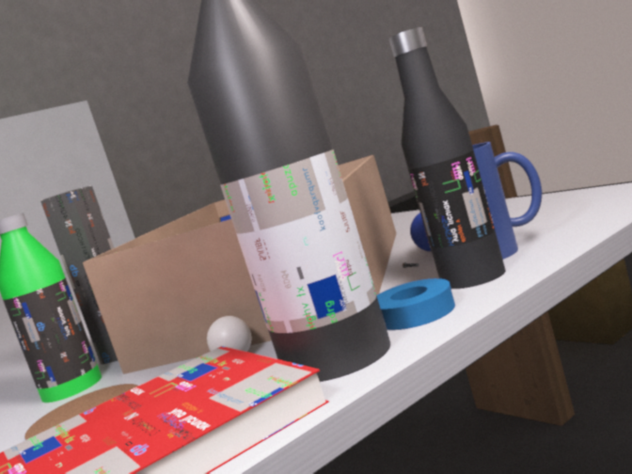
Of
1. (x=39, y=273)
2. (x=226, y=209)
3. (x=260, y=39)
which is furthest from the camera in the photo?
(x=226, y=209)

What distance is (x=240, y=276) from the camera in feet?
1.899

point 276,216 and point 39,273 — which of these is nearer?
point 276,216

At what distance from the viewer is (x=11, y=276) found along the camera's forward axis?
58.1 cm

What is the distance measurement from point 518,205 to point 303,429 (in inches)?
22.61

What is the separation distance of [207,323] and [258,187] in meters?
0.212

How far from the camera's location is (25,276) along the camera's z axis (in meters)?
0.583

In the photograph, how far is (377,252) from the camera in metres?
0.699

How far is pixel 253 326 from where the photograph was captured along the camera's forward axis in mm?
587

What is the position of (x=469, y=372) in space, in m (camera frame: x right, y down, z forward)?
(0.512, 0.454, 2.123)

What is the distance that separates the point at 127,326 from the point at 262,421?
0.274m

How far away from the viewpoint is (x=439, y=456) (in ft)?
6.340

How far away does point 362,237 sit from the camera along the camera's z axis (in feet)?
2.061

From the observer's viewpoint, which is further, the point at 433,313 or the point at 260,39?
the point at 433,313

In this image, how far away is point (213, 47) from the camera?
1.390ft

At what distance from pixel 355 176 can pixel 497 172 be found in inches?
5.82

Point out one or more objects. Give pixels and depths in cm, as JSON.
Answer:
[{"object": "bottle", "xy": [43, 314], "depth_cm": 58.9}, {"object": "ball", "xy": [229, 334], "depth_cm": 54.3}]

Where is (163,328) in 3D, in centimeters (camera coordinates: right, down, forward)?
(-14.9, 8.9, 60.5)
